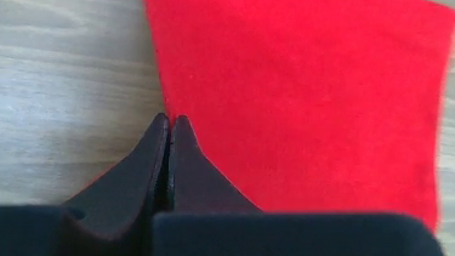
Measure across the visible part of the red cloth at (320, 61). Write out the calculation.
Actual size: about 15.1 cm
Endpoints: (154, 43), (443, 75)
Size in the image = sqrt((443 - 154)^2 + (75 - 43)^2) = 291 px
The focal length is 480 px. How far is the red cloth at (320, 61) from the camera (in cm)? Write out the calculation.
Distance = focal length * actual size / size in the image = 480 * 15.1 / 291 = 24.9 cm
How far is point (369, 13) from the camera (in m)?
0.240
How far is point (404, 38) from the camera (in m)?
0.242
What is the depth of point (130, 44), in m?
0.221
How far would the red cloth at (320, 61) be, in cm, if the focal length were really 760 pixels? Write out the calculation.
Distance = focal length * actual size / size in the image = 760 * 15.1 / 291 = 39.4 cm
